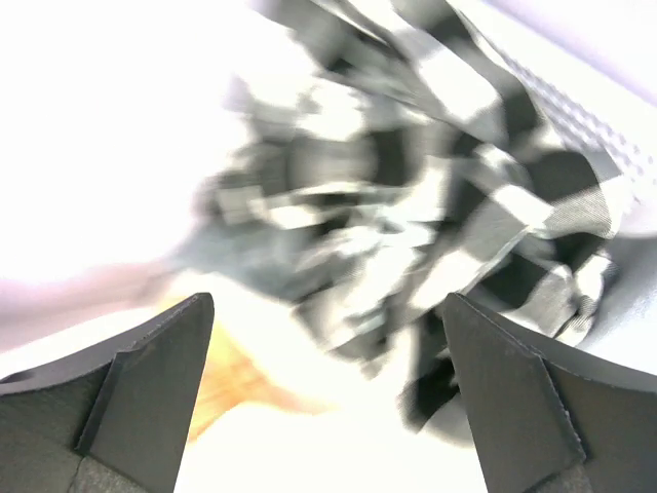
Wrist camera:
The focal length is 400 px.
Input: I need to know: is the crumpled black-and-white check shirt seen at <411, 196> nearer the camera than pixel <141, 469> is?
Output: no
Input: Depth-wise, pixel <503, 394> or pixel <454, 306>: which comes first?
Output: pixel <503, 394>
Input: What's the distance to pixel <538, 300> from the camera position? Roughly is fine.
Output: 25 cm
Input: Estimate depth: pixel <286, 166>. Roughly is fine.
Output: 26 cm
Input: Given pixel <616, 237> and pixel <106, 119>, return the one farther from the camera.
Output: pixel <106, 119>
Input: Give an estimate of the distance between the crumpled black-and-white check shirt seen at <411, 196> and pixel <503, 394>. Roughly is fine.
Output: 17 cm
